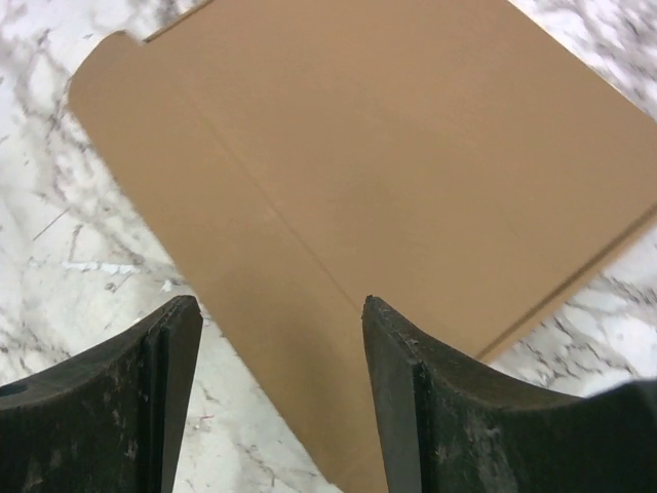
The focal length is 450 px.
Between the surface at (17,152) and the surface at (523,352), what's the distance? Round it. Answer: Just about 14 inches.
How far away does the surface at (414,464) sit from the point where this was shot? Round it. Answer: The surface at (414,464) sits about 3 inches away.
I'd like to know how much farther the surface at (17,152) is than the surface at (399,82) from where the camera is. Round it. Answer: My estimate is 2 inches.
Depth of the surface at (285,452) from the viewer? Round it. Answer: Roughly 10 inches from the viewpoint.
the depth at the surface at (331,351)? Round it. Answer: Approximately 8 inches.
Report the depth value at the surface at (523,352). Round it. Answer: About 11 inches.
